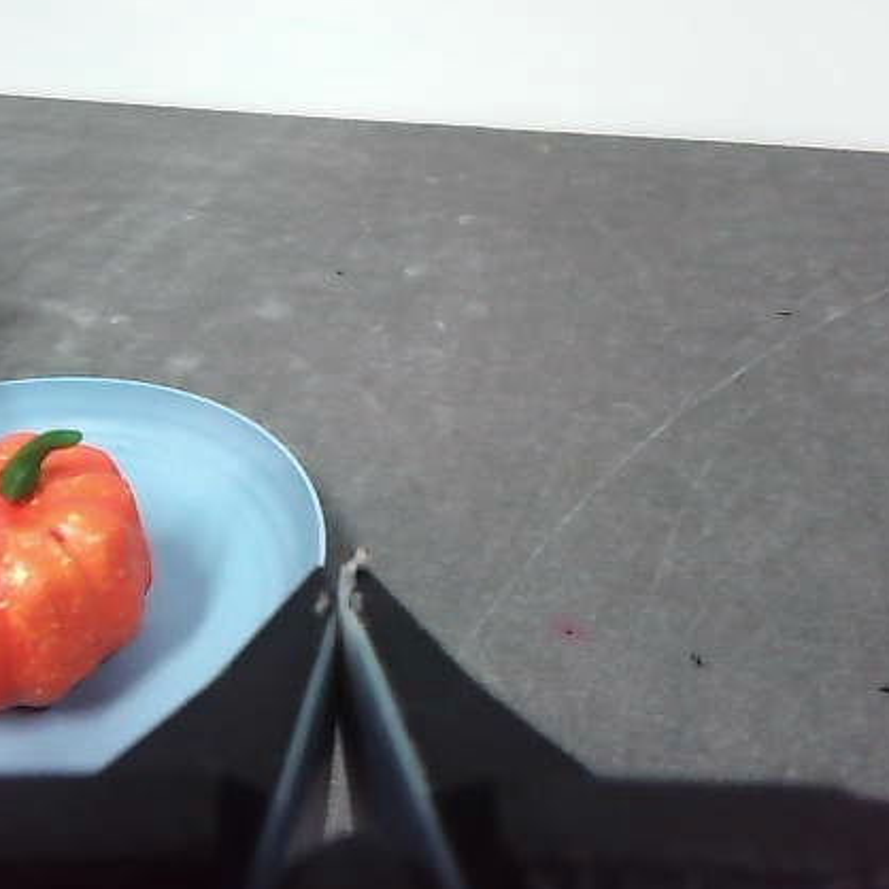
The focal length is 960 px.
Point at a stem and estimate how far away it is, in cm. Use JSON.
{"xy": [18, 481], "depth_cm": 25.6}
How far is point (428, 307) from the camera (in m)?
0.479
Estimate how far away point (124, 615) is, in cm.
26.0
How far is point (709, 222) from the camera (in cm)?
57.1
